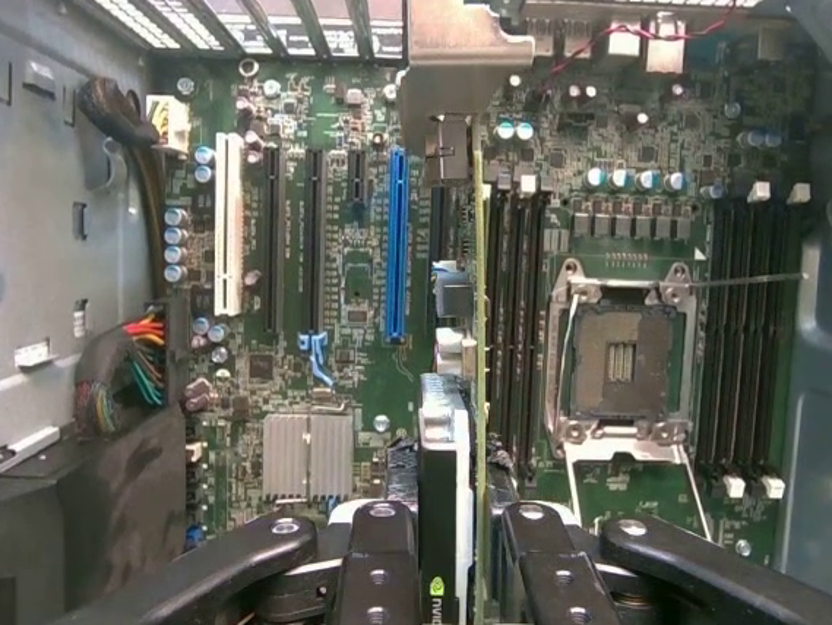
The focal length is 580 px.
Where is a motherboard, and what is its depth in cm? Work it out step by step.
Pixel: (645, 193)
Endpoints: (173, 271), (794, 300)
Size in pixels = sqrt((794 - 173)^2 + (300 - 271)^2) = 622 px
True size: about 31.5 cm
Depth = focal length * true size / size in pixels = 580 * 31.5 / 622 = 29.4 cm
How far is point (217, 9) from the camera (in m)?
0.224
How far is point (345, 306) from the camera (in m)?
0.290
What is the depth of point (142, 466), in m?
0.226
